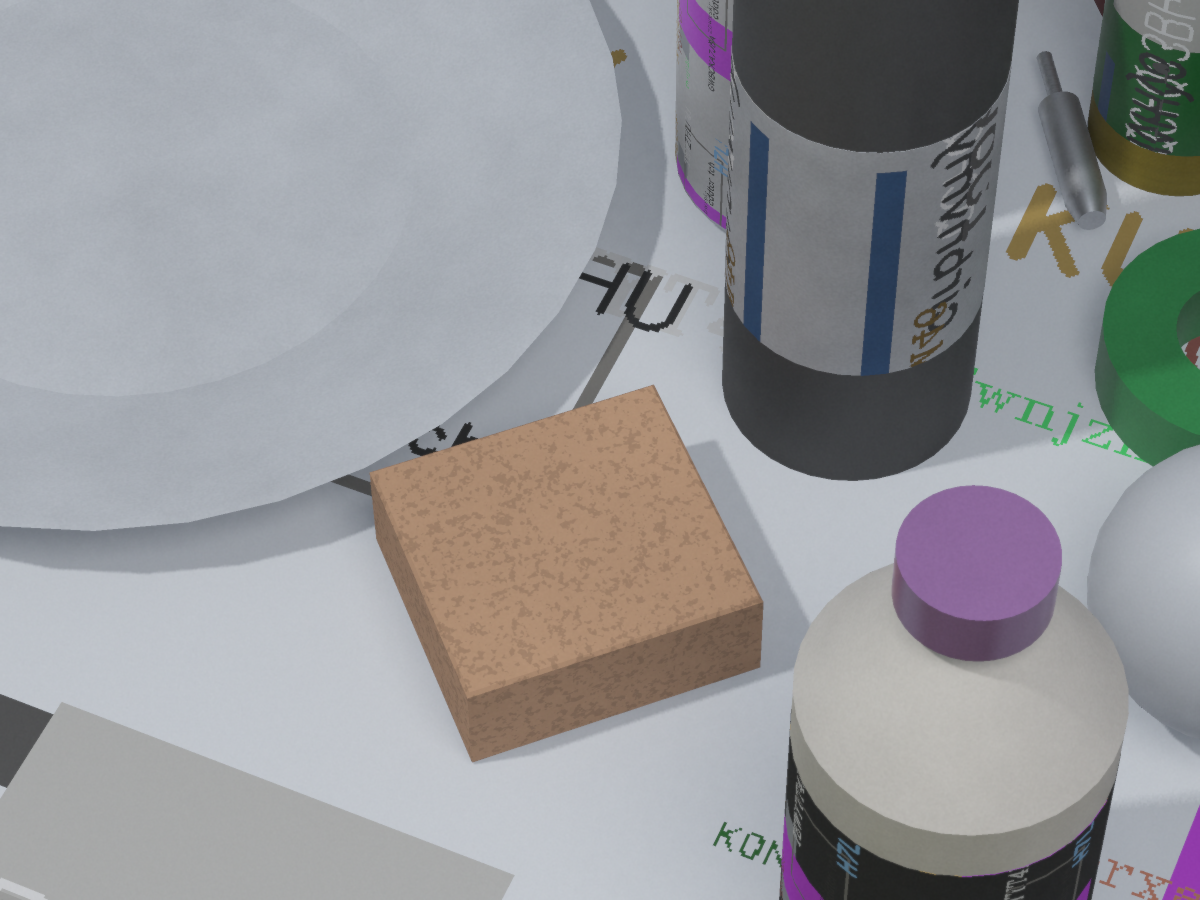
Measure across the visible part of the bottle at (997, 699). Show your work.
True span ≈ 6.3 cm
Edges: (793, 687), (1128, 708)
Apparent span = √((1128 − 793)² + (708 − 687)²) = 336 px
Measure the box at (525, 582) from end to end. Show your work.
True span ≈ 7.3 cm
Edges: (411, 620), (721, 518)
Apparent span = √((721 − 411)² + (620 − 518)²) = 326 px
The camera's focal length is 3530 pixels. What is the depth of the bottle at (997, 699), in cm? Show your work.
Depth = focal length × true span ÷ apparent span = 3530 × 6.3 ÷ 336 = 66.2 cm
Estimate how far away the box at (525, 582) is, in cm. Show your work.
Depth = focal length × true span ÷ apparent span = 3530 × 7.3 ÷ 326 = 79.0 cm
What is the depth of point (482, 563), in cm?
78.3
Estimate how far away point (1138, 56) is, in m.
0.852
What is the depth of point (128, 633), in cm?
80.6
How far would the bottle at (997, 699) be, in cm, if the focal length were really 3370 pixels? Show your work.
Depth = focal length × true span ÷ apparent span = 3370 × 6.3 ÷ 336 = 63.2 cm
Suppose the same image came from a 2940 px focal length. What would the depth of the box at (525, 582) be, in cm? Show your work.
Depth = focal length × true span ÷ apparent span = 2940 × 7.3 ÷ 326 = 65.8 cm
